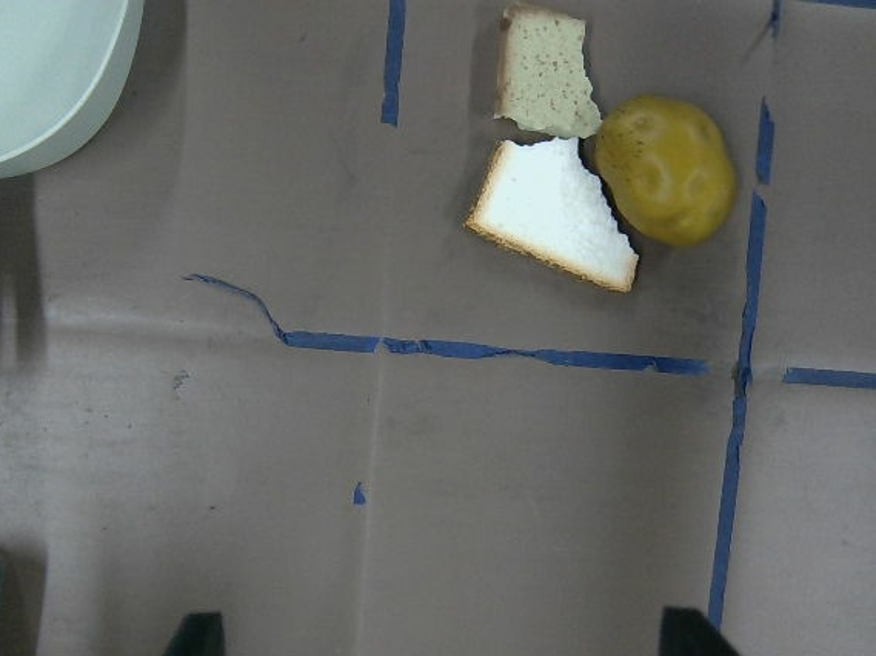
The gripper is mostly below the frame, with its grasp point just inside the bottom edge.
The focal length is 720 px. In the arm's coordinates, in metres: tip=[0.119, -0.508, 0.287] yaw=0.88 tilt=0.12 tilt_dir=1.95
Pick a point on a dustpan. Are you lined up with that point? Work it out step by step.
Dustpan: pixel (5, 83)
Going straight down, the gripper lands at: (382, 457)
Offset right in the picture ≈ -0.220 m
Offset up in the picture ≈ 0.230 m
Picture right, in the arm's axes = (cos(yaw), sin(yaw)) = (cos(0.88), sin(0.88)) = (0.637, 0.771)
Picture up, in the arm's axes = (-sin(yaw), cos(yaw)) = (-0.771, 0.637)
Move = offset right × picture right + offset up × picture up = -0.220 × (0.637, 0.771) + 0.230 × (-0.771, 0.637) = (-0.317, -0.023) m
New position = tip + move = (0.119, -0.508) + (-0.317, -0.023) = (-0.198, -0.531) m
Length of the move = √((-0.317)² + (-0.023)²) = 0.318 m
Lined up (within 0.02 m)? 0.318 ≥ 0.02, so no
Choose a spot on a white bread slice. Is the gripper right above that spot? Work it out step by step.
White bread slice: pixel (542, 207)
Going straight down, the gripper lands at: (382, 457)
Offset right in the picture ≈ 0.098 m
Offset up in the picture ≈ 0.151 m
Picture right, in the arm's axes = (cos(yaw), sin(yaw)) = (cos(0.88), sin(0.88)) = (0.637, 0.771)
Picture up, in the arm's axes = (-sin(yaw), cos(yaw)) = (-0.771, 0.637)
Move = offset right × picture right + offset up × picture up = 0.098 × (0.637, 0.771) + 0.151 × (-0.771, 0.637) = (-0.054, 0.172) m
New position = tip + move = (0.119, -0.508) + (-0.054, 0.172) = (0.065, -0.336) m
Length of the move = √((-0.054)² + 0.172²) = 0.180 m
Lined up (within 0.02 m)? 0.180 ≥ 0.02, so no
